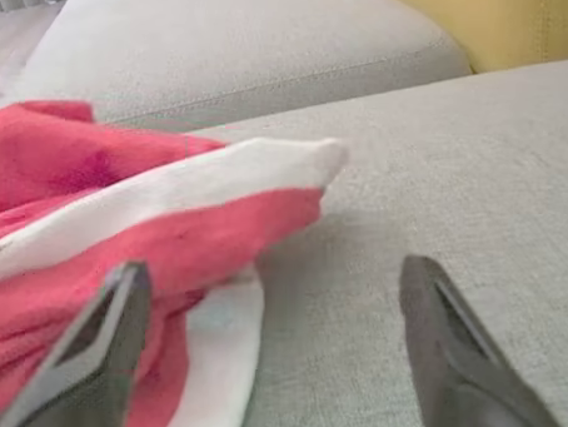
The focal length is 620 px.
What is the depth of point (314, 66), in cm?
66.1
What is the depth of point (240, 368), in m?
0.230
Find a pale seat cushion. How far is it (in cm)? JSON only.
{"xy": [229, 33], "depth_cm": 73.1}
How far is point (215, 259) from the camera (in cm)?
20.2
